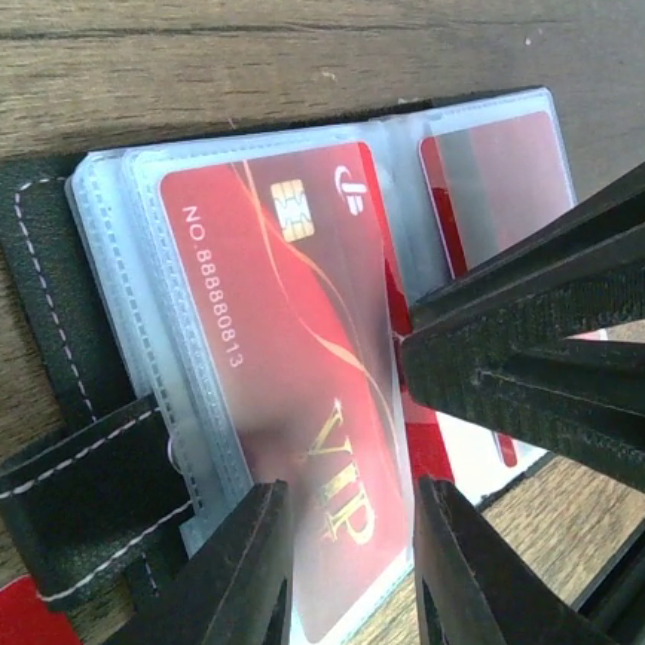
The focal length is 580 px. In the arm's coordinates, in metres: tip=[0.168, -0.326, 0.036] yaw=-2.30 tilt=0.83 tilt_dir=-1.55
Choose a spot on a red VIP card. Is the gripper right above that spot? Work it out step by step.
Red VIP card: at (280, 242)
Going straight down, the gripper lands at: (304, 499)
Gap right in the picture: about -0.005 m
Gap up in the picture: about 0.048 m
Picture right, in the arm's axes = (cos(yaw), sin(yaw)) = (cos(-2.30), sin(-2.30)) = (-0.666, -0.746)
Picture up, in the arm's axes = (-sin(yaw), cos(yaw)) = (0.746, -0.666)
Move = gap right * picture right + gap up * picture up = -0.005 * (-0.666, -0.746) + 0.048 * (0.746, -0.666) = (0.039, -0.028) m
Goal = tip + move = (0.168, -0.326) + (0.039, -0.028) = (0.207, -0.354) m
Length of the move = sqrt(0.039^2 + (-0.028)^2) = 0.048 m
Lined up (within 0.02 m)? 0.048 >= 0.02, so no
